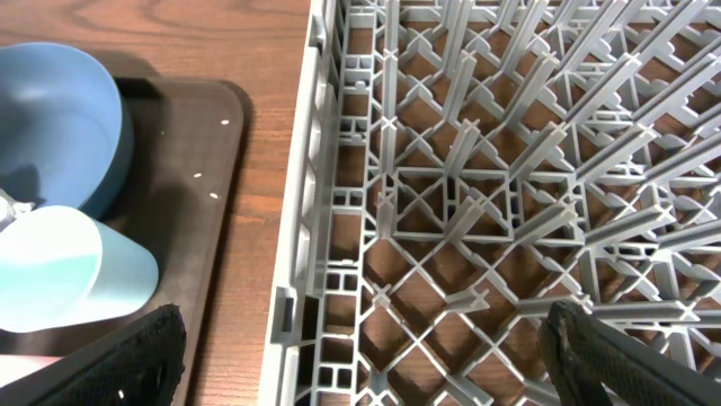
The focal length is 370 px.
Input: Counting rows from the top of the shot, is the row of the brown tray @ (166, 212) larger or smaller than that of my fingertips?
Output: Smaller
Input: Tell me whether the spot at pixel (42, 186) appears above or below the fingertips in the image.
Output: Above
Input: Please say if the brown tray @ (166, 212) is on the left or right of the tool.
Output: Left
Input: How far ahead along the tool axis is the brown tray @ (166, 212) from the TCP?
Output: 21.2cm
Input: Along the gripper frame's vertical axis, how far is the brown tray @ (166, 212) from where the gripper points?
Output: 7.0cm down
